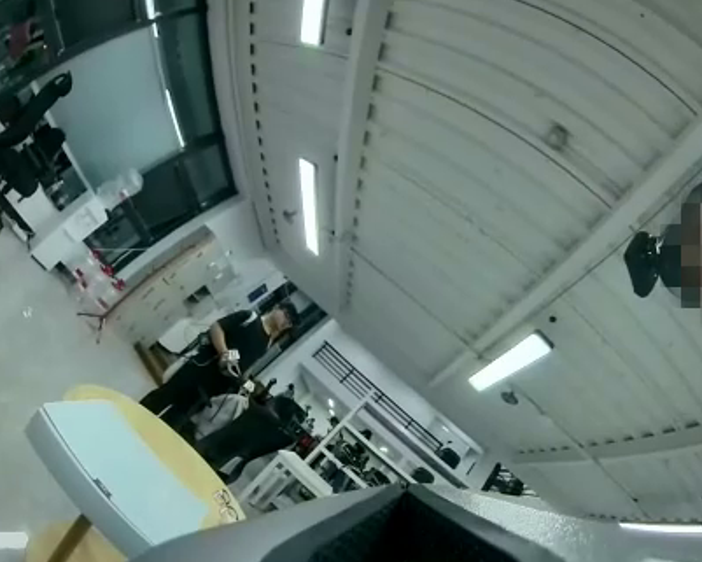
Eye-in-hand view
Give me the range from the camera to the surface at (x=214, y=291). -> It's about 5.15 m away.
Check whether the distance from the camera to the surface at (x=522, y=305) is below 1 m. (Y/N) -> N.
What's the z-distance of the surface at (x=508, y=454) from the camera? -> 3.62 m.
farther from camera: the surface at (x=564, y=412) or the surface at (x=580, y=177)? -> I think the surface at (x=564, y=412).
